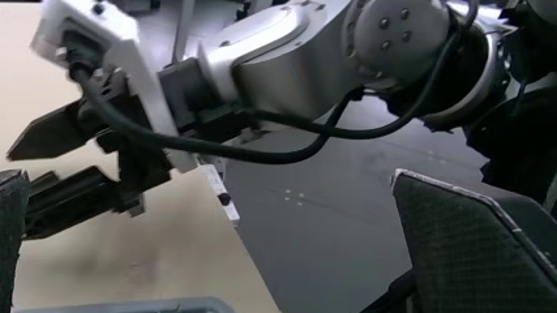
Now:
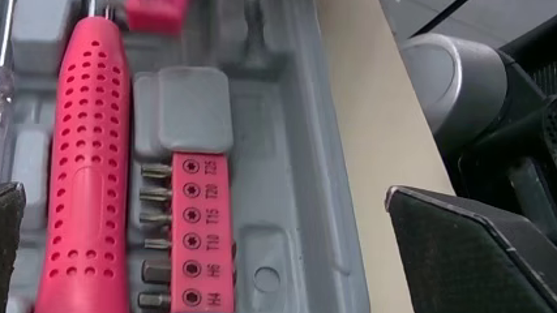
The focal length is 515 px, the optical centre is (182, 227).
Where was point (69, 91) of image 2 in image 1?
out of view
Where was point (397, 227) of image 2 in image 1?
on the gripper
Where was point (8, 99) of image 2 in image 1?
out of view
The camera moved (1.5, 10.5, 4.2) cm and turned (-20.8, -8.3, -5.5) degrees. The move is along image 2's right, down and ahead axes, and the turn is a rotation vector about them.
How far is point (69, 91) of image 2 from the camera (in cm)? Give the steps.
In image 1: out of view, so can't triangulate
Depth by eye: about 14.5 cm
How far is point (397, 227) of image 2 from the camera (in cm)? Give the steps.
In image 1: it moves with the camera, so can't triangulate
Depth by eye: about 9.7 cm
